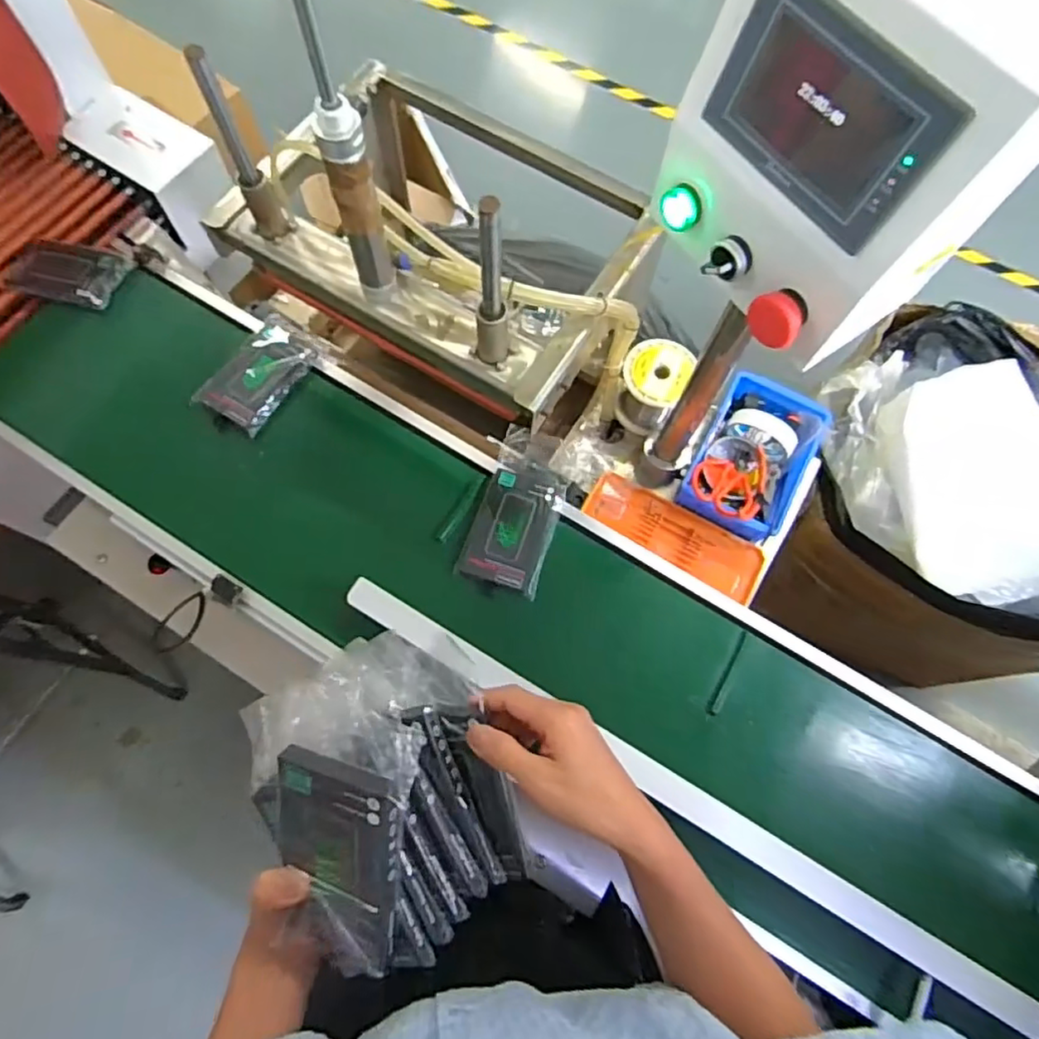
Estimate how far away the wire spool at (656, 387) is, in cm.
86.8
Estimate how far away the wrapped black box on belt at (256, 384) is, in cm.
80.5
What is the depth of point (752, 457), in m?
0.80
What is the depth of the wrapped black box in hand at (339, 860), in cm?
38.9
